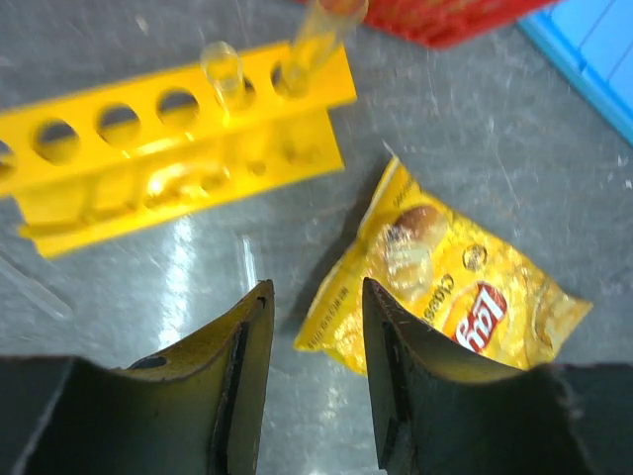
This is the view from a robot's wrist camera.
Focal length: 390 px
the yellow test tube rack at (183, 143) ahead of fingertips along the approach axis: 0.09 meters
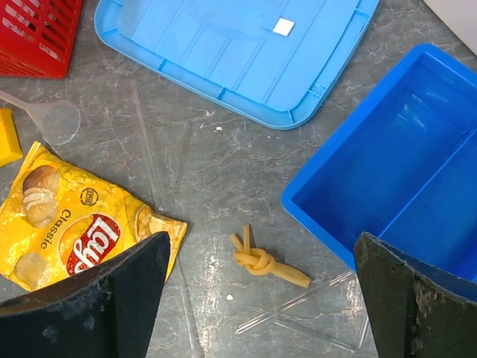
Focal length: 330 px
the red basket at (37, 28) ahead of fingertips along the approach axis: 0.33 meters
